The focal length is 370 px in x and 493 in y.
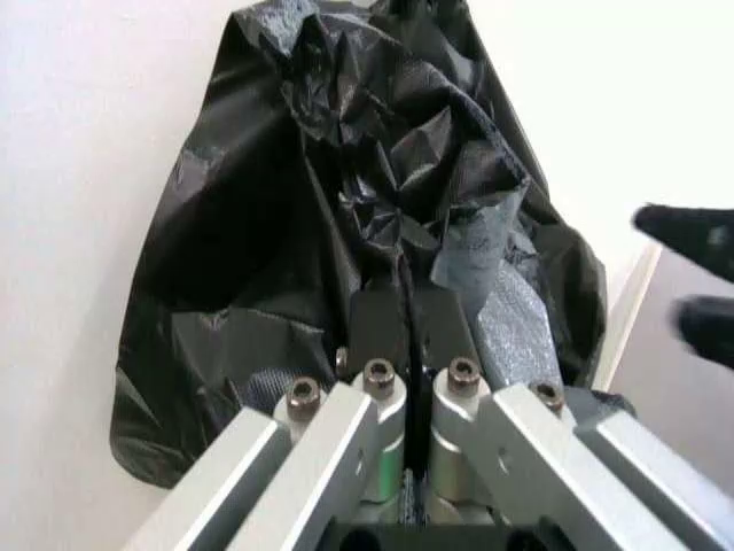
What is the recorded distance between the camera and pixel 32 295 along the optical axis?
239 mm

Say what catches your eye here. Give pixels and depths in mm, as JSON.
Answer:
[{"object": "bag", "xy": [390, 194], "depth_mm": 146}]

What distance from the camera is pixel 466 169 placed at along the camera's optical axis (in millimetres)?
141

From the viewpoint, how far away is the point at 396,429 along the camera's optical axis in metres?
0.089

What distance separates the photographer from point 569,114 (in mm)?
404

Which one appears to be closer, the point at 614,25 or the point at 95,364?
the point at 95,364

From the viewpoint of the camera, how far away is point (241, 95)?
0.529 ft

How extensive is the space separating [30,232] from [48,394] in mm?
92

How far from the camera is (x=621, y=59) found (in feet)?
1.350

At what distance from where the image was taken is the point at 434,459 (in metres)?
0.094

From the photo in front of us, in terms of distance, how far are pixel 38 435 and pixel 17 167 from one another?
0.487 feet

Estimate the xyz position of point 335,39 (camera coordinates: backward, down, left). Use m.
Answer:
(-0.152, -0.073, 0.013)

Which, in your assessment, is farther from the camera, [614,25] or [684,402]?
[684,402]

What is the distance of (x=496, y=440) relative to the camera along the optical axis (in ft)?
0.253

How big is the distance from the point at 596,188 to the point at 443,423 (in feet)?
1.570

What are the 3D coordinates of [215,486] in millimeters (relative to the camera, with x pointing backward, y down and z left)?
(-67, 28, 28)

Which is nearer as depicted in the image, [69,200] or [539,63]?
[69,200]

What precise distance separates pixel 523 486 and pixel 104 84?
26.7cm
